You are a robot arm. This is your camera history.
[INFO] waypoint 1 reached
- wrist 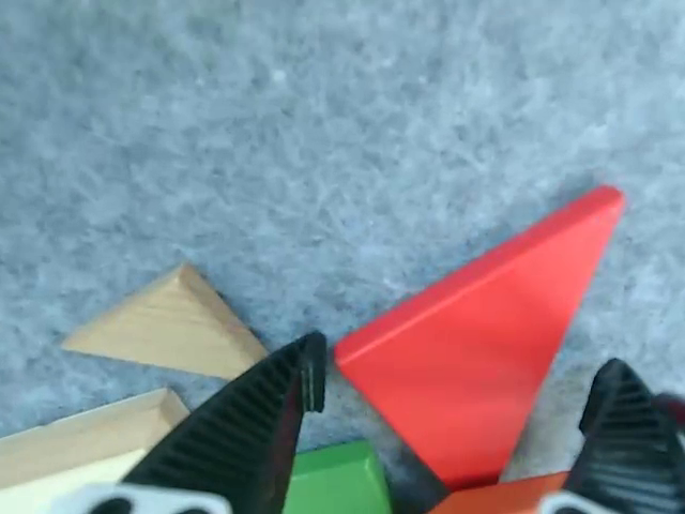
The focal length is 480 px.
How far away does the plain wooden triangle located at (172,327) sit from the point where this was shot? about 10.1 centimeters
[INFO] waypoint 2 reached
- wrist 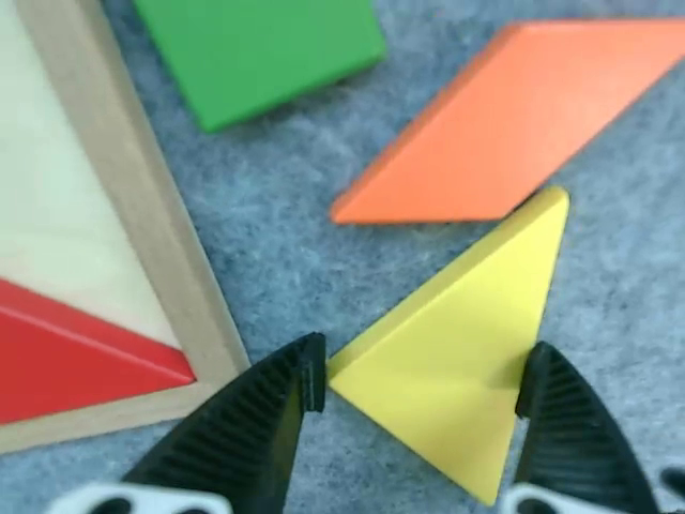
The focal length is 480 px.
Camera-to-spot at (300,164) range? about 9.7 centimeters
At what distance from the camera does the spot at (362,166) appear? about 9.8 centimeters
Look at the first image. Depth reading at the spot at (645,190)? about 9.8 centimeters
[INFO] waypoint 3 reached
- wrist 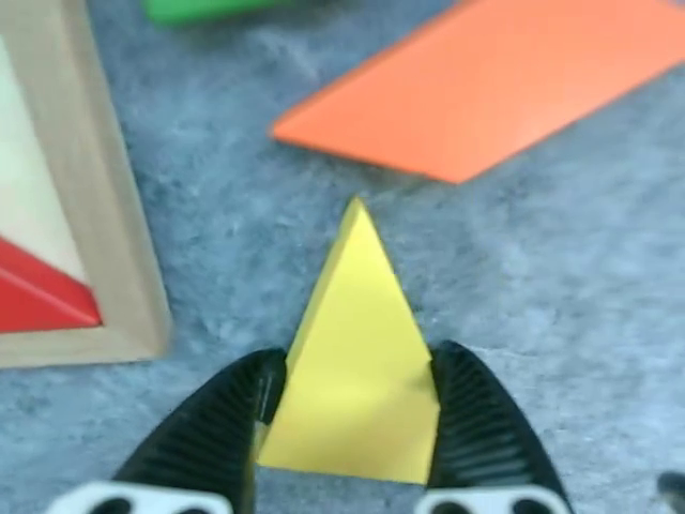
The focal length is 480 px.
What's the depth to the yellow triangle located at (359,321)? about 10.2 centimeters
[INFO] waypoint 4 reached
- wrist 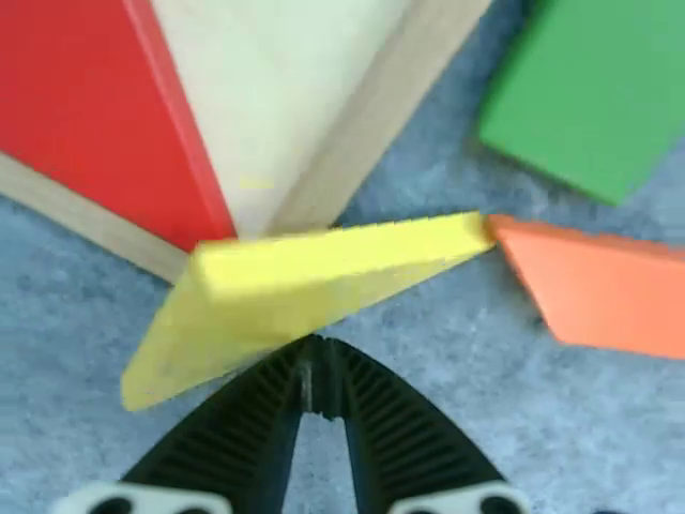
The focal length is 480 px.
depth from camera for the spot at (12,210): about 11.1 centimeters
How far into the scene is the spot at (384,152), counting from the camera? about 10.2 centimeters
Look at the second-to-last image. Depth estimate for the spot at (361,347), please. about 10.5 centimeters
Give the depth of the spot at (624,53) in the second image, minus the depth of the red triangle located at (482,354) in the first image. -2.5 centimeters
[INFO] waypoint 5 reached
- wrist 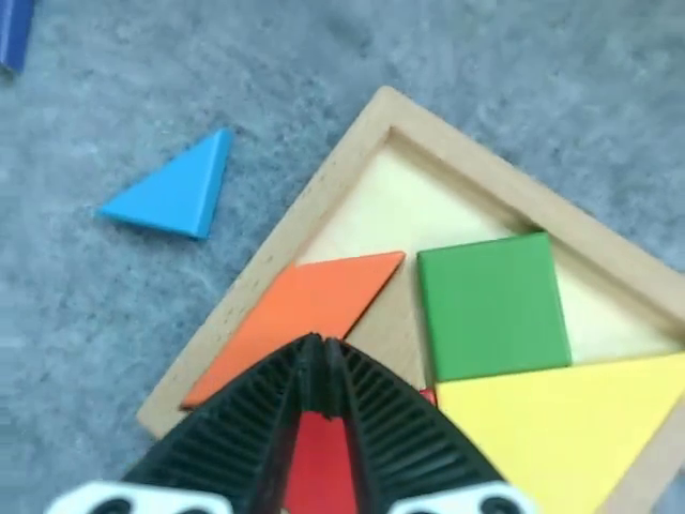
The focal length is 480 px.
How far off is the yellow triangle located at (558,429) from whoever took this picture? about 12.1 centimeters
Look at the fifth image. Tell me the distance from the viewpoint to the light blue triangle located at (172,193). about 14.1 centimeters
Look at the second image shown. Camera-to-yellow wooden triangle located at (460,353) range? about 11.3 centimeters
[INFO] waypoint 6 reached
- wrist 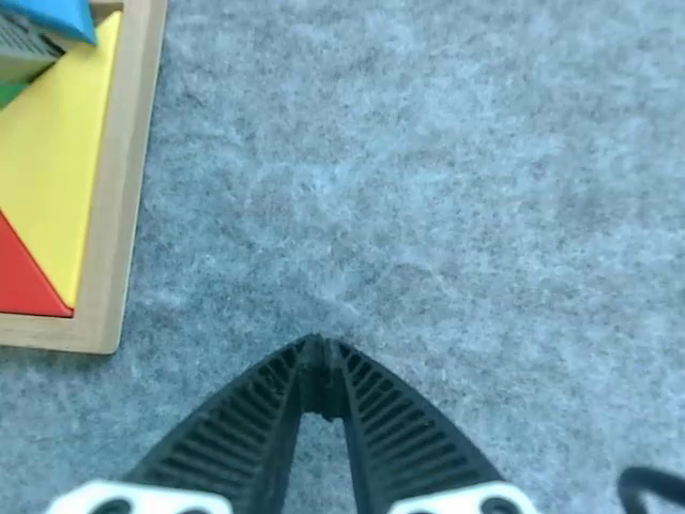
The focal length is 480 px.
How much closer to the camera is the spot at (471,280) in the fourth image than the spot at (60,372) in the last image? 2.9 centimeters
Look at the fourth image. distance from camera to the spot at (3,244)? about 11.5 centimeters
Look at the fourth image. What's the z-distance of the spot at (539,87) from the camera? about 8.5 centimeters
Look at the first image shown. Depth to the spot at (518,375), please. about 11.0 centimeters
